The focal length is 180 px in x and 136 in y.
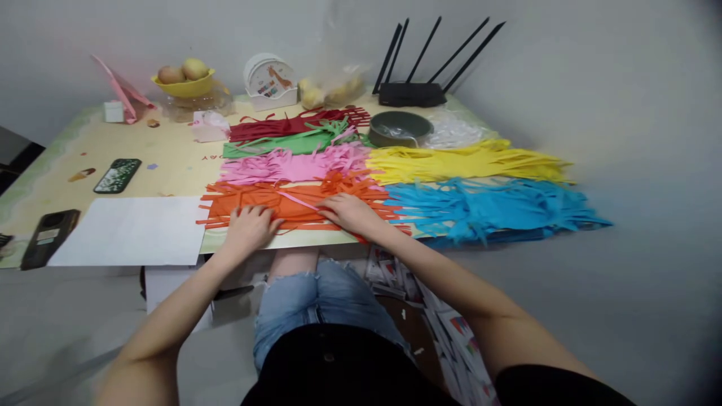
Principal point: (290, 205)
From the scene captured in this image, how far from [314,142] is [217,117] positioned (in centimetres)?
33.7

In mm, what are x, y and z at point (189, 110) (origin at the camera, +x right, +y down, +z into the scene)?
(-373, -465, 664)

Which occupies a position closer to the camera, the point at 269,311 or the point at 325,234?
the point at 325,234

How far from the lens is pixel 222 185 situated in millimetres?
459

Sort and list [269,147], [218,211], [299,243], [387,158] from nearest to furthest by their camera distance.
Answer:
[299,243] < [218,211] < [387,158] < [269,147]

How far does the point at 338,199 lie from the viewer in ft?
1.164

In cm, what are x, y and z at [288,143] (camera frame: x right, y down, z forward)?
(-0.3, -24.5, 54.0)

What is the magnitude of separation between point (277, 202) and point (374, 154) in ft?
1.055

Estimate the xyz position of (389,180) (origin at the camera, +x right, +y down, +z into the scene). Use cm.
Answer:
(24.6, -7.8, 44.6)

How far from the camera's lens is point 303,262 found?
495mm

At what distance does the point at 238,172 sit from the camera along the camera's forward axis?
1.569ft

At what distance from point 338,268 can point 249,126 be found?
0.658m

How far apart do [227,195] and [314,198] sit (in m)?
0.214

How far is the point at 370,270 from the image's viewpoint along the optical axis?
105.4 cm

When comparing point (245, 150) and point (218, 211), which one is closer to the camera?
point (218, 211)

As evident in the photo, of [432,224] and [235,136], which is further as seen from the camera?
[235,136]

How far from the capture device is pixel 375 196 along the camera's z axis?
16.92 inches

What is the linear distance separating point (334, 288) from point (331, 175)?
38.6 cm

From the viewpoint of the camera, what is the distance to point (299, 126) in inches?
23.24

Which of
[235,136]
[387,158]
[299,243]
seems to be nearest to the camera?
[299,243]

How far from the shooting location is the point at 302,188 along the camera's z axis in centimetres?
43.8

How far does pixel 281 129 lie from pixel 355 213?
0.435m

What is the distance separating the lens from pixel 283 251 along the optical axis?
1.740 feet
